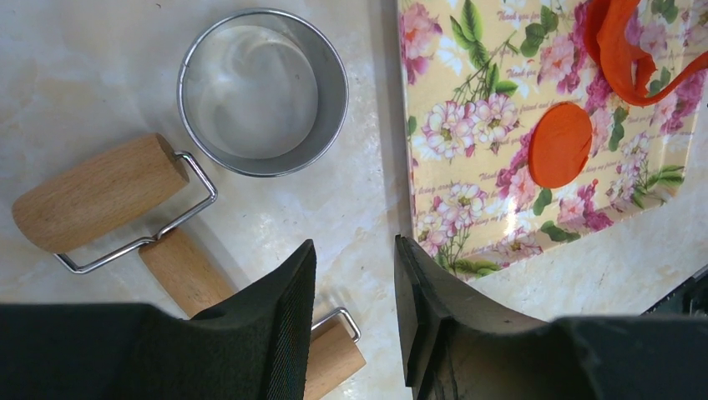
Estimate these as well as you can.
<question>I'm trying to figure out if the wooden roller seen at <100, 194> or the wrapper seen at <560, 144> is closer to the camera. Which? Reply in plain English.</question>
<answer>Depth-wise, of the wooden roller seen at <100, 194> and the wrapper seen at <560, 144>, the nearer is the wooden roller.</answer>
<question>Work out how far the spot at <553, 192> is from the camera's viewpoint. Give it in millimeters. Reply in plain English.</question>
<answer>Relative to the camera, the spot at <553, 192> sits at a depth of 286 millimetres.</answer>
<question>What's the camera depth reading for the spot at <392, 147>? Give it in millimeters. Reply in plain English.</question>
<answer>In camera coordinates, the spot at <392, 147> has a depth of 221 millimetres.</answer>
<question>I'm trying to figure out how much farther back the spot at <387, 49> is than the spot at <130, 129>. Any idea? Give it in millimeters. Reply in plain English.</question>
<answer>The extra depth of the spot at <387, 49> over the spot at <130, 129> is 39 millimetres.</answer>
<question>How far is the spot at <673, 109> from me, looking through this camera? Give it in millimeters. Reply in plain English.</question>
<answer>In camera coordinates, the spot at <673, 109> has a depth of 323 millimetres.</answer>
